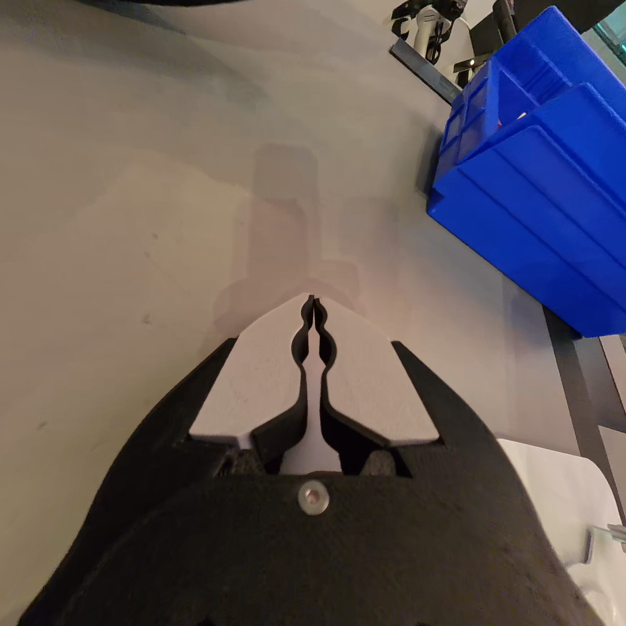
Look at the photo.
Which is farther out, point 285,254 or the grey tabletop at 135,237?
point 285,254
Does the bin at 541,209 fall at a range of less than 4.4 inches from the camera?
No.
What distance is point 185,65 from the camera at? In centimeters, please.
20.1
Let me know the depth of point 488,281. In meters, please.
0.279
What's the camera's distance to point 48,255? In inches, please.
4.8
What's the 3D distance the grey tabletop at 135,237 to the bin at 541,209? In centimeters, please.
30.5
